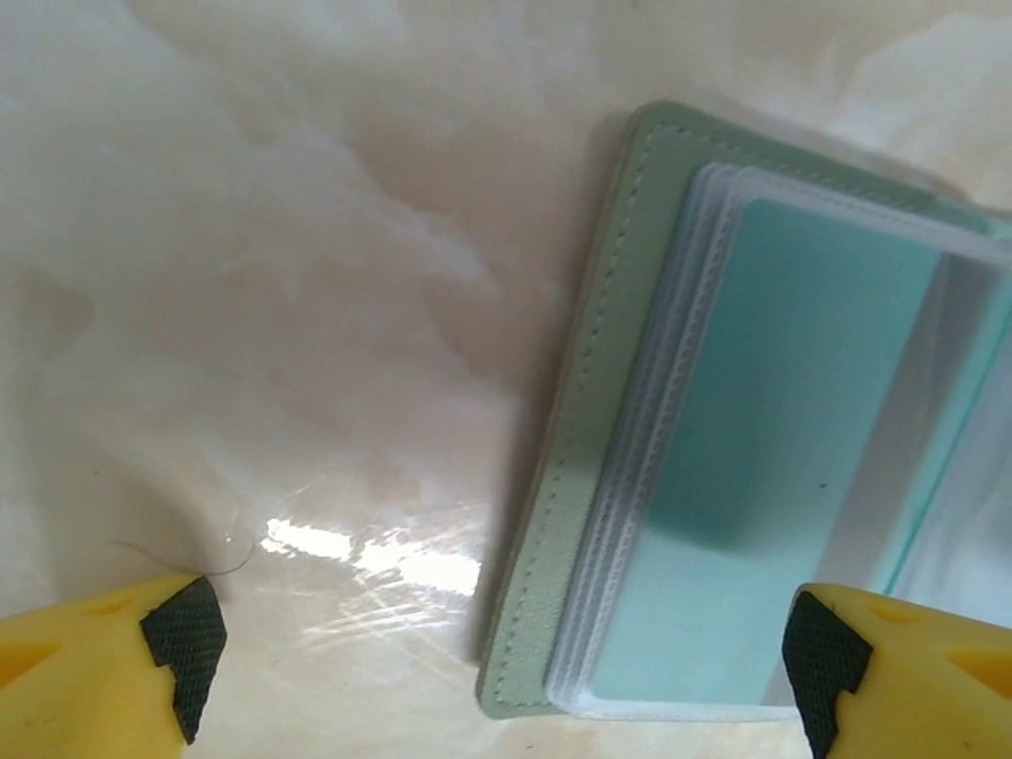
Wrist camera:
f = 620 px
[request] Okay, and how long is the teal card at (791, 396)? Use inches.
[reply] It measures roughly 3.6 in.
